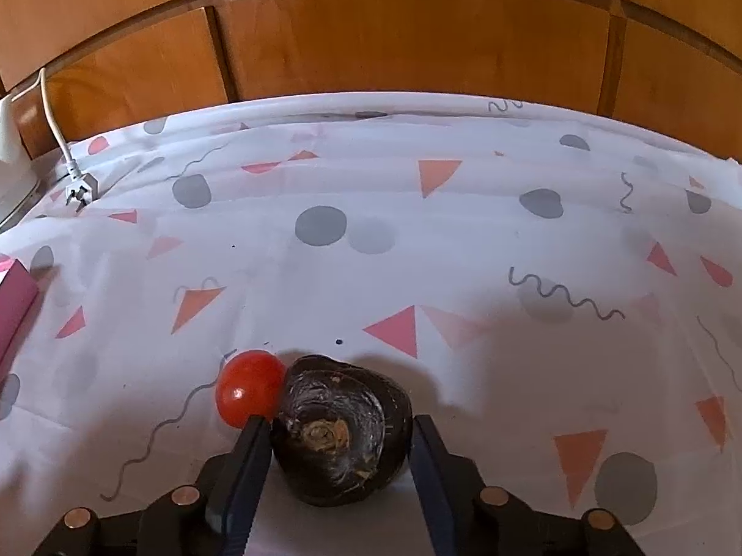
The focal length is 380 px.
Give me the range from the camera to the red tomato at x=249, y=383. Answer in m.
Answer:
0.128 m.
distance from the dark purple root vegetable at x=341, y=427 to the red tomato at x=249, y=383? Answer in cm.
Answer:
3.9 cm.
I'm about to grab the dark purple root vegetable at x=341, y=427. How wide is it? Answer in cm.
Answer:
4.2 cm.
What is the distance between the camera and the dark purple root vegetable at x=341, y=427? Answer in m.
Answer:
0.108 m.
